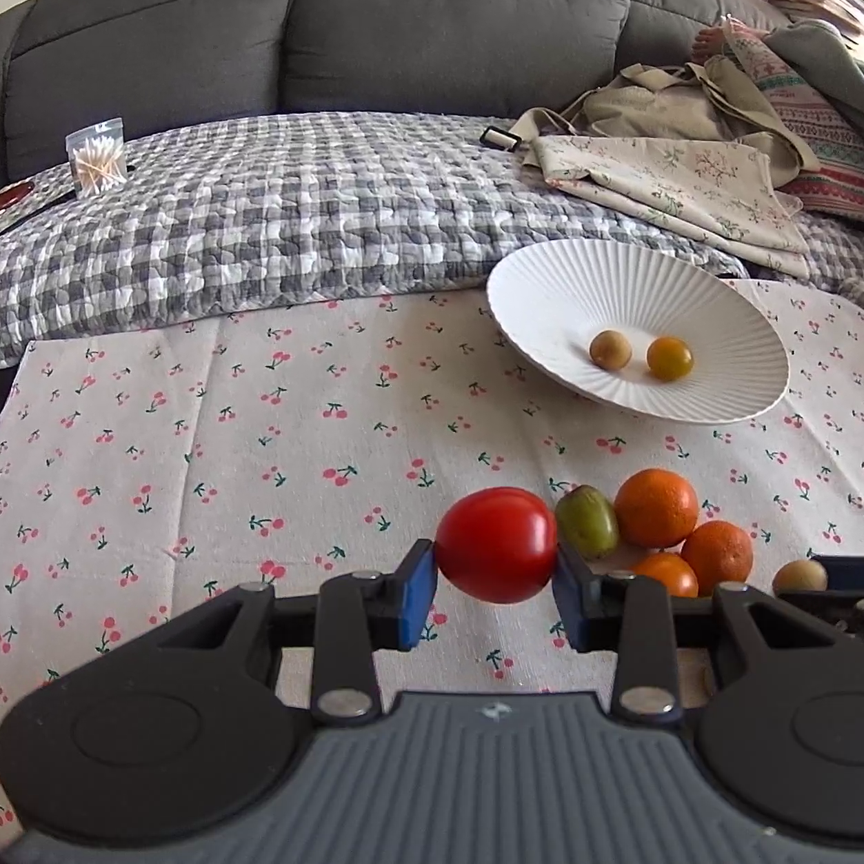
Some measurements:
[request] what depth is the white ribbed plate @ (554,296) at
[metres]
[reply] Approx. 0.367 m
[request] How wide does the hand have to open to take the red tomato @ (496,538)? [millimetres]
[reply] Approx. 35 mm
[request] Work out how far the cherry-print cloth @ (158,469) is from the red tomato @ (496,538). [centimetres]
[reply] Approx. 21.7 cm
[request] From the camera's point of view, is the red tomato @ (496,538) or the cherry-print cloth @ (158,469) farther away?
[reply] The cherry-print cloth
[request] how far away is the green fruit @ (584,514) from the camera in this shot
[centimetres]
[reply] Approx. 23.3 cm
